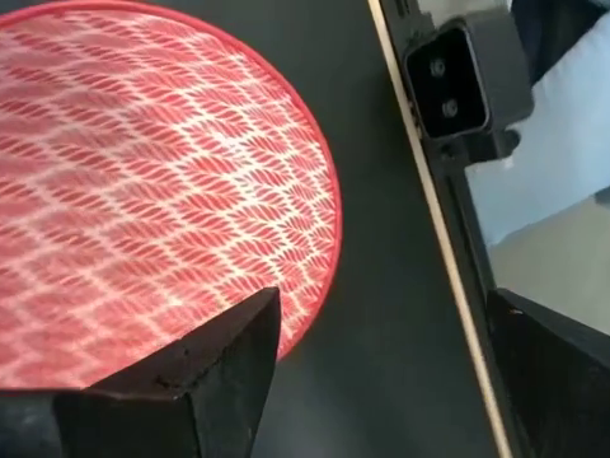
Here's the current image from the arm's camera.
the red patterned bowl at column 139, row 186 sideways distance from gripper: 9.1 cm left
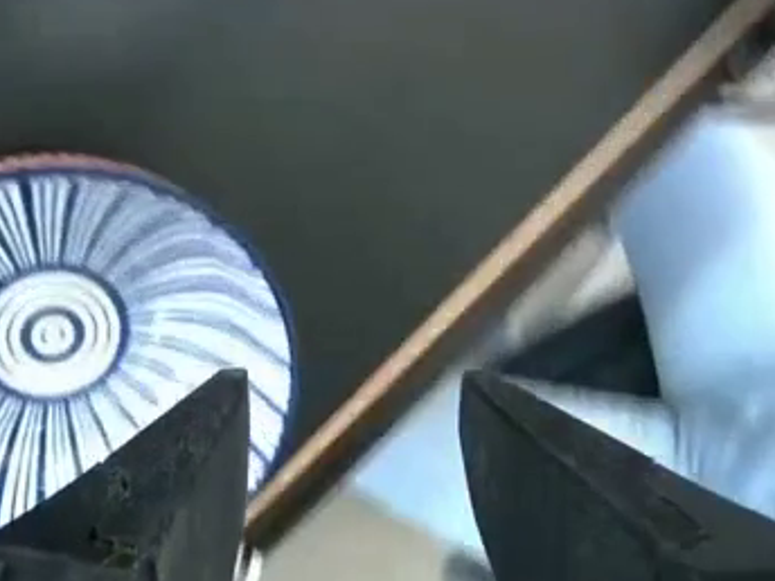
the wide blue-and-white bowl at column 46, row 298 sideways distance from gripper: 8.4 cm left
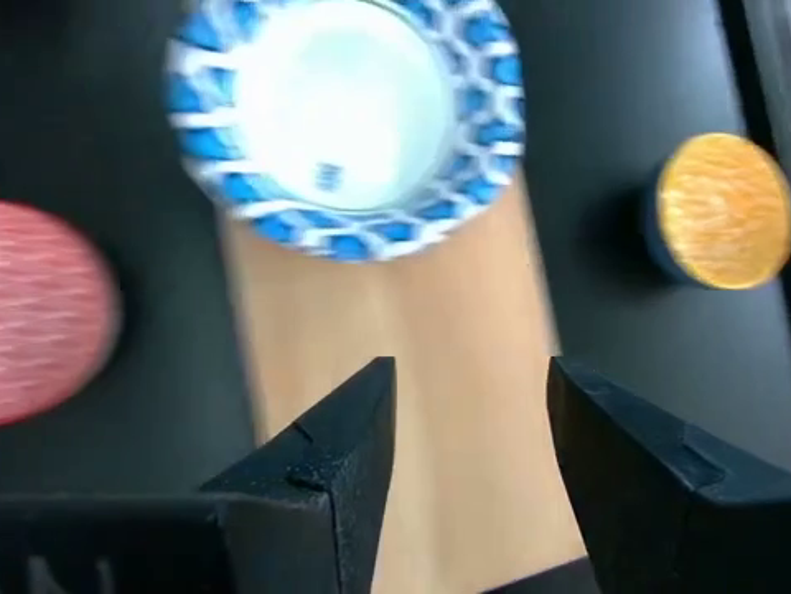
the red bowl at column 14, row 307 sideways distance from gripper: 24.0 cm left
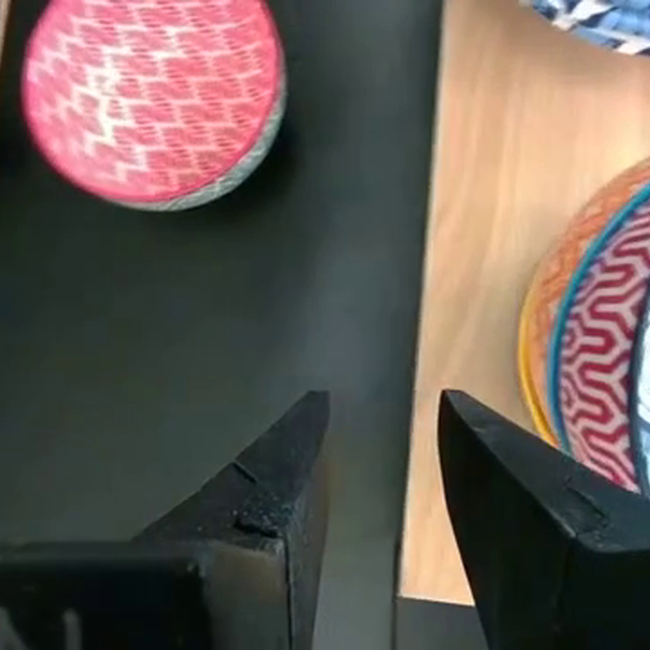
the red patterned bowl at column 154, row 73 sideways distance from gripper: 11.1 cm left
